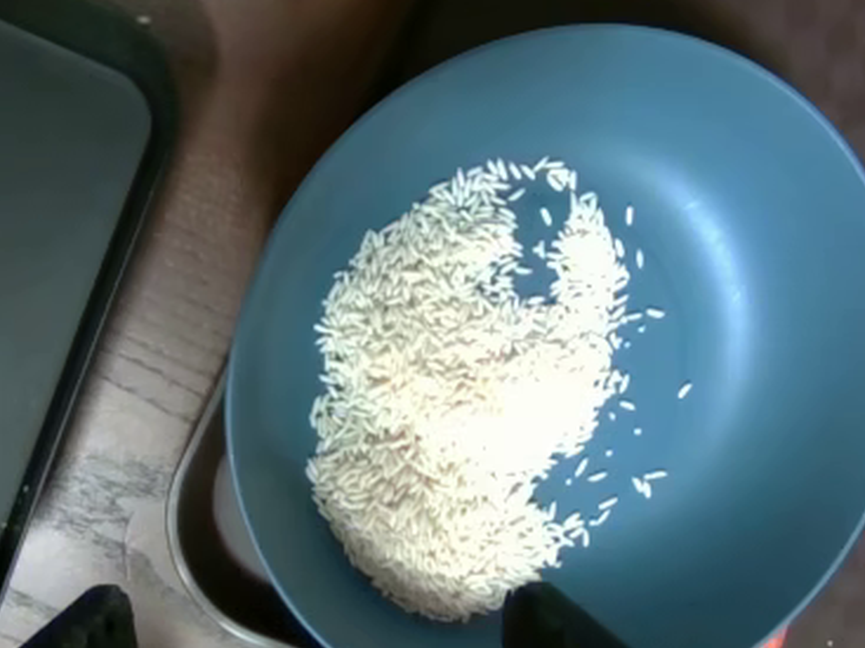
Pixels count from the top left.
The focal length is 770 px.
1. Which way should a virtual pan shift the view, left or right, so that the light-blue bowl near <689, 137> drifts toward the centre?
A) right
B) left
A
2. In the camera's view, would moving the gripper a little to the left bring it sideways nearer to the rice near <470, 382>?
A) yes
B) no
B
